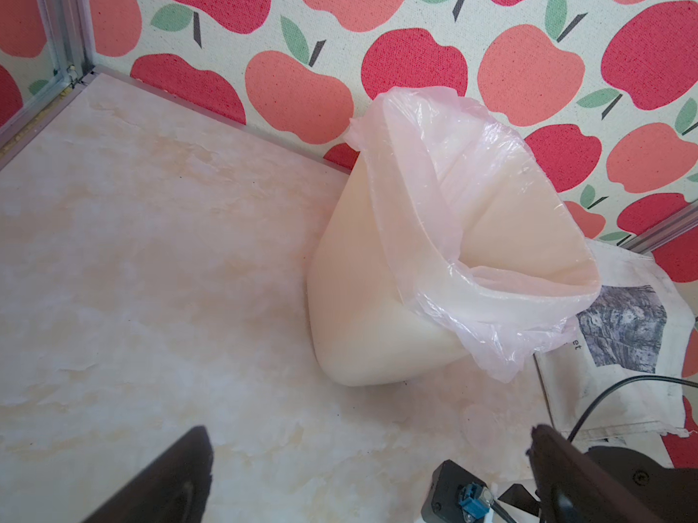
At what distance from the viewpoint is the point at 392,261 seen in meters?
0.23

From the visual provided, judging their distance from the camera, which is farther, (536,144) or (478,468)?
(536,144)

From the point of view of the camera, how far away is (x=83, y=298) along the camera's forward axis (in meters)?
0.36

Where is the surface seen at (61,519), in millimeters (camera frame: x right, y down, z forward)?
(-221, 188, 274)

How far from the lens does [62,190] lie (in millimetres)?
404

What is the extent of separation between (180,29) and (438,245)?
53.6 centimetres

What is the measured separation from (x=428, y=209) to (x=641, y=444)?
0.69 meters

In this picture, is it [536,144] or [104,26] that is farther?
[536,144]

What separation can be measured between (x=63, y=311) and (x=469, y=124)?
448 mm

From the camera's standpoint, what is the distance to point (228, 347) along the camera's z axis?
15.15 inches

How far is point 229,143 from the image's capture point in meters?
0.55

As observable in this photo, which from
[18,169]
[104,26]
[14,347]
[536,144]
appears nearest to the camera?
[14,347]

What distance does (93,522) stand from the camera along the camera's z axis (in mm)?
66

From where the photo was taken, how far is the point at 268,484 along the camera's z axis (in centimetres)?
33.4

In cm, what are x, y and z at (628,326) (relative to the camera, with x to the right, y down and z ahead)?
(50.7, 10.9, 55.5)

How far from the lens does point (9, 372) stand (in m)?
0.31

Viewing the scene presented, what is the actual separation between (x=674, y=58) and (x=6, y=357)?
3.076 ft

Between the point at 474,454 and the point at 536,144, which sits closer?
the point at 474,454

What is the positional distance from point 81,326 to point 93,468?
12.4 cm

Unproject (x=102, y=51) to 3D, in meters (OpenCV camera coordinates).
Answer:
(-0.384, -0.310, 0.536)

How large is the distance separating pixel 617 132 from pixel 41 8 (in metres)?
0.94

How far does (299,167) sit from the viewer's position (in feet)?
1.92

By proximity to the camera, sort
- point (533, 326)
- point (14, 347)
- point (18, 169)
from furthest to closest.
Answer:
point (18, 169) > point (14, 347) > point (533, 326)
